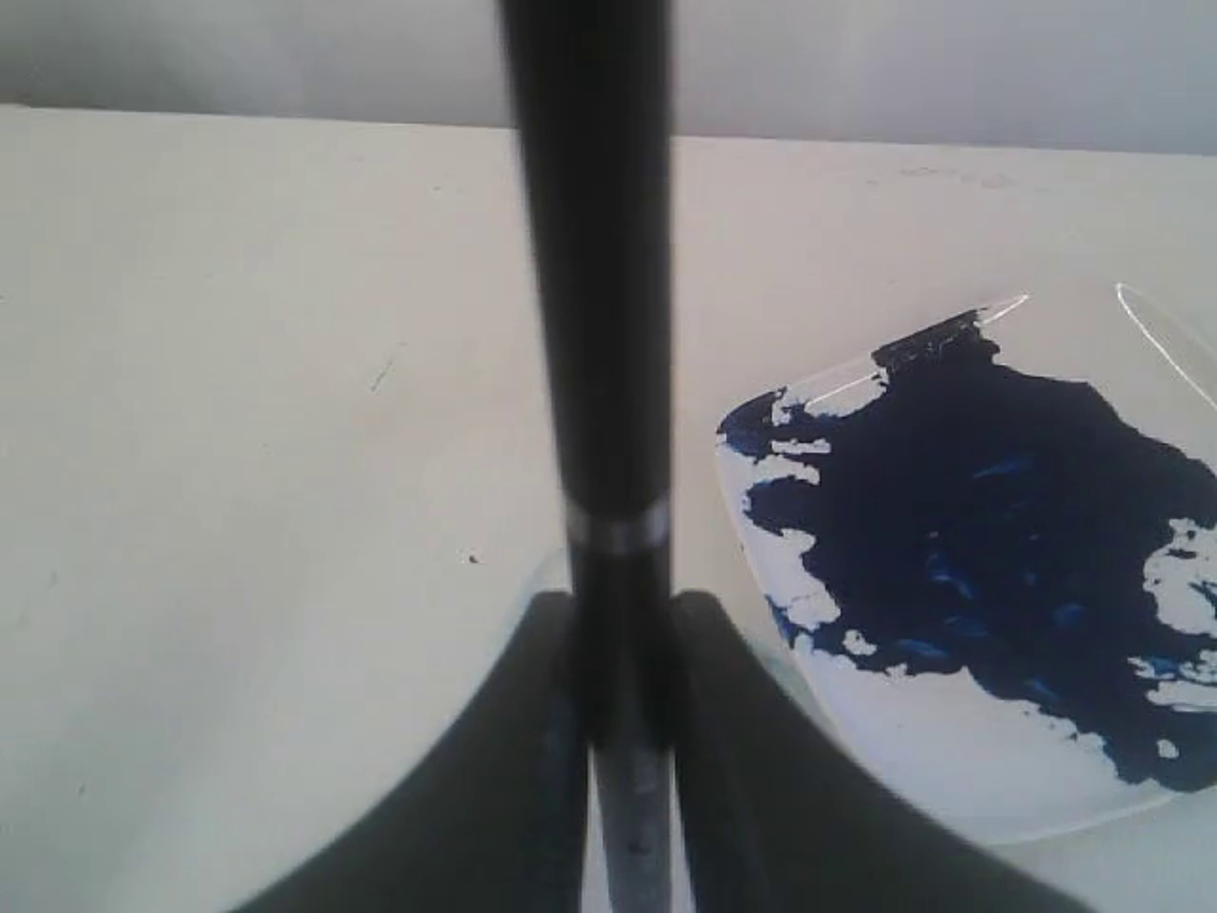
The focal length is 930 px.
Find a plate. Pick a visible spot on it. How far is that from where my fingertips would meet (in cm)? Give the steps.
Where the fingertips would meet: pixel (618, 679), depth ≈ 12.0 cm
Plate: pixel (974, 512), depth ≈ 43.3 cm
Forward = object depth − fingertip depth = 43.3 − 12.0 = 31.3 cm
Right of the fingertips ≈ 16.7 cm
Down from the fingertips ≈ 1.0 cm
Distance = √(forward² + right² + down²) = √(31.3² + 16.7² + 1.0²) = 35.5 cm
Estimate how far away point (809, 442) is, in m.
0.48
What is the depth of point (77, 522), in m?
0.59
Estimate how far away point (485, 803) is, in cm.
7.4
